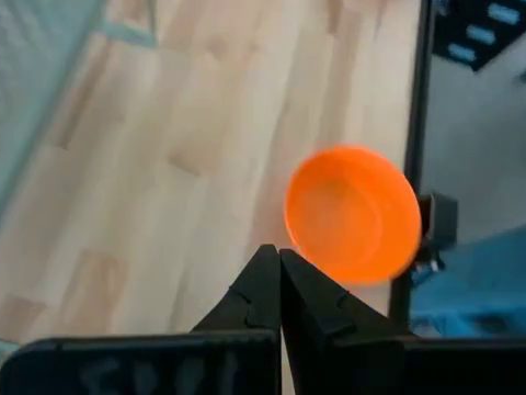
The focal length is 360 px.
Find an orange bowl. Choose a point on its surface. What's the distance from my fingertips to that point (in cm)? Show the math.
Where the fingertips would meet: at (282, 263), depth ≈ 11.0 cm
Orange bowl: at (352, 207), depth ≈ 34.1 cm
Forward = object depth - fingertip depth = 34.1 - 11.0 = 23.1 cm
Right of the fingertips ≈ 8.9 cm
Down from the fingertips ≈ -1.2 cm
Distance = √(forward² + right² + down²) = √(23.1² + 8.9² + (-1.2)²) = 24.8 cm
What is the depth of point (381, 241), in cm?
32.6
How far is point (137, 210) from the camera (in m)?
0.31
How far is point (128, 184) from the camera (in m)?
0.32
